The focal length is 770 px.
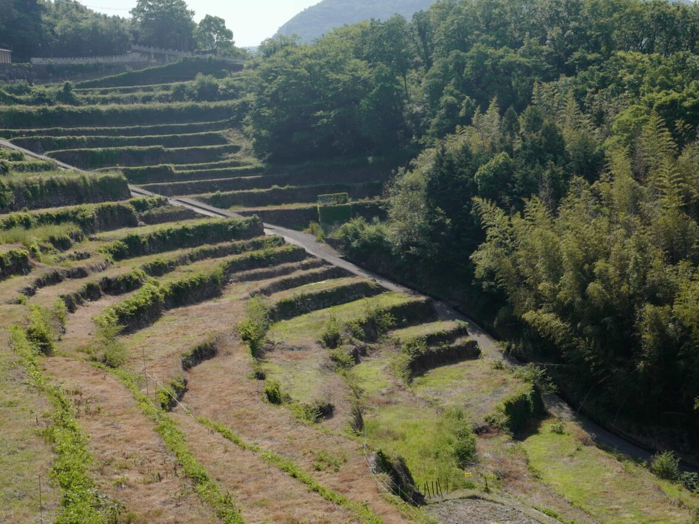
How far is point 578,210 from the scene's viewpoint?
111ft

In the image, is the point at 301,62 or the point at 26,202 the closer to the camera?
the point at 26,202

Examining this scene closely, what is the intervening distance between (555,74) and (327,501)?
1645 inches

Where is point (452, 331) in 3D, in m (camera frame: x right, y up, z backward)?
(4.59, -3.22, -36.11)

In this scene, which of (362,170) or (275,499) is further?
(362,170)

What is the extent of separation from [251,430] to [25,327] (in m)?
6.88

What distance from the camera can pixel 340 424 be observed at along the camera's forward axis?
23747 mm

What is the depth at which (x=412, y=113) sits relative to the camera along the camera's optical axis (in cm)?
5703

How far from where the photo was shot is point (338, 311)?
118 feet

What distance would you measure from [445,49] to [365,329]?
100 feet

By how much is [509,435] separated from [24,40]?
5798 centimetres

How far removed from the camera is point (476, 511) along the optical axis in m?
19.2

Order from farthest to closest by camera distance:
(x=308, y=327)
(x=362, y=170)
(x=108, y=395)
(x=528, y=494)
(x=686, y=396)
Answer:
(x=362, y=170)
(x=308, y=327)
(x=686, y=396)
(x=528, y=494)
(x=108, y=395)

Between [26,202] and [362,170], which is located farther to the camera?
[362,170]

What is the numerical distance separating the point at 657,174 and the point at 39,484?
90.8 feet

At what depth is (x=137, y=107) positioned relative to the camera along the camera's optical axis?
187 ft

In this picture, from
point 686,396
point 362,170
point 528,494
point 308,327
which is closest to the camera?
point 528,494

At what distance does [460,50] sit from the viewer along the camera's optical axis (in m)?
57.9

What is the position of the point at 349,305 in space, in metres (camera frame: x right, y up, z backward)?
(-0.11, -2.11, -37.37)

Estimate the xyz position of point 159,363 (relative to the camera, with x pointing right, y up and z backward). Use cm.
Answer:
(-599, -319, -2356)

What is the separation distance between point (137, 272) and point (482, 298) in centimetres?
1738

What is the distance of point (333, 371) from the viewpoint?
28.4 metres

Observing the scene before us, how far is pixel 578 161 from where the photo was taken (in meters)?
39.1
